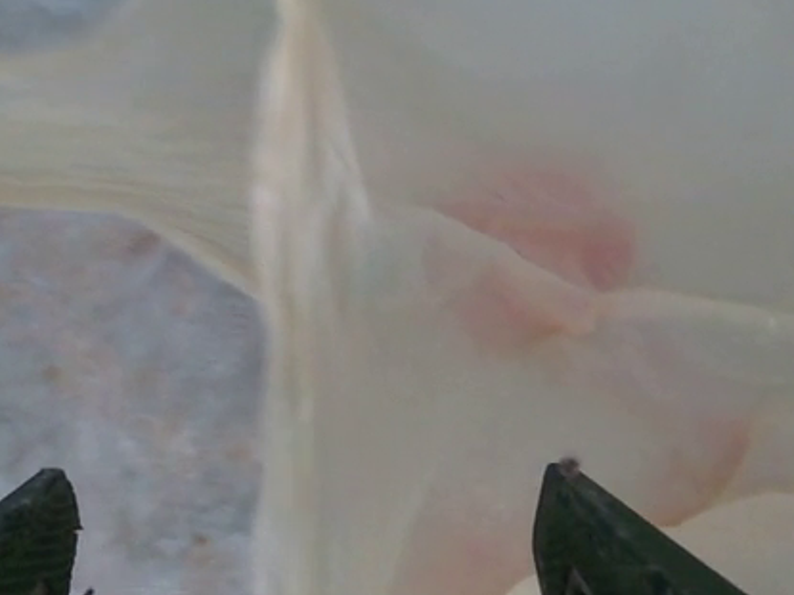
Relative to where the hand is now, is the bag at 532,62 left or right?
Right
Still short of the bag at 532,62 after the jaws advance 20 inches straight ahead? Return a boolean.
False
